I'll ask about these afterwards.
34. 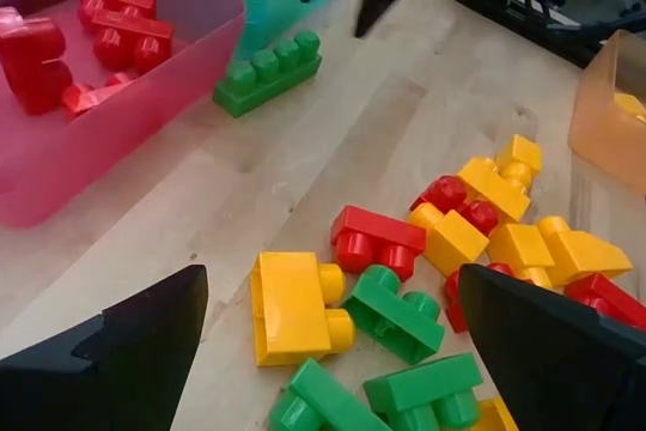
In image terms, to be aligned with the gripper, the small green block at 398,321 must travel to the left.
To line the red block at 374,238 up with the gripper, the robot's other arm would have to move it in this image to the left.
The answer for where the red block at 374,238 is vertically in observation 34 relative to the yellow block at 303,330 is up.
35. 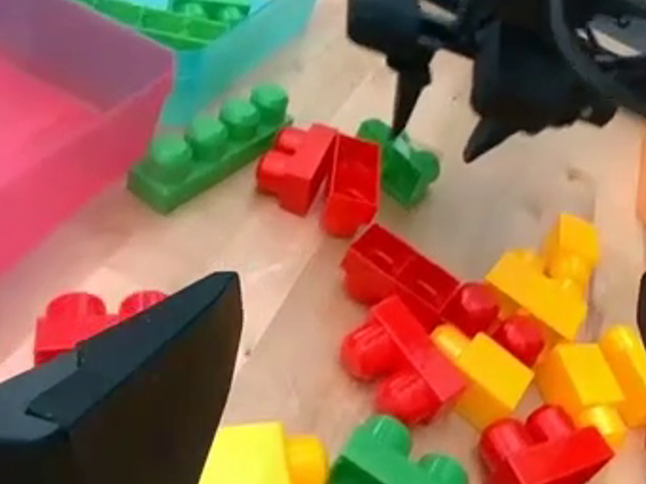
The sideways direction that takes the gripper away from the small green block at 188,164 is right.
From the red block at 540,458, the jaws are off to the left as seen in the photo.
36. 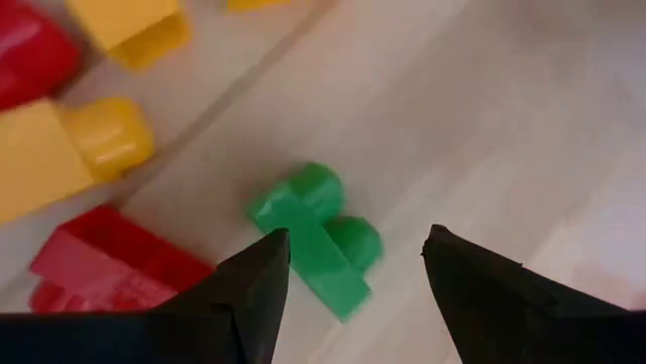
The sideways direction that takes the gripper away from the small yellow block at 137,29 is right.
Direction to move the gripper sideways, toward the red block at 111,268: left.
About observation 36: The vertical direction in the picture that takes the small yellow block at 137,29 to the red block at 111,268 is down.
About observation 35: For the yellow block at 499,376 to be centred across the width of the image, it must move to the left.
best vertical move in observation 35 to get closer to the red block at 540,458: down
